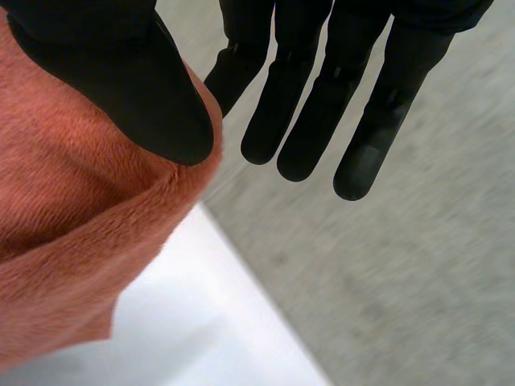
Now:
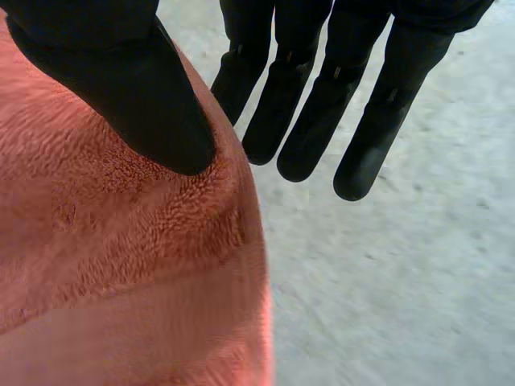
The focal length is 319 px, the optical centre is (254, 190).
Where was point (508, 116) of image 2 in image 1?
out of view
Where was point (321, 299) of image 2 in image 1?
[456, 260]
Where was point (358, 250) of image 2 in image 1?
[504, 211]
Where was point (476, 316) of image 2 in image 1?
out of view
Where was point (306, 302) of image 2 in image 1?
[438, 262]
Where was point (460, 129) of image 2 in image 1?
out of view
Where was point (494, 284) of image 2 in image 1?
out of view
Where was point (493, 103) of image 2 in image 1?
out of view
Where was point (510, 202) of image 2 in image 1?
out of view
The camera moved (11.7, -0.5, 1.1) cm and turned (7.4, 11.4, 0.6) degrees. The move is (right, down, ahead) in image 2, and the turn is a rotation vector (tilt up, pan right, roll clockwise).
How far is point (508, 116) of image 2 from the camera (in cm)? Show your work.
Same point in image 1: out of view, so can't triangulate
Depth: about 56.4 cm
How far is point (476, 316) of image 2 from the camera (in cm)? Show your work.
Same point in image 1: out of view, so can't triangulate
Depth: about 52.5 cm
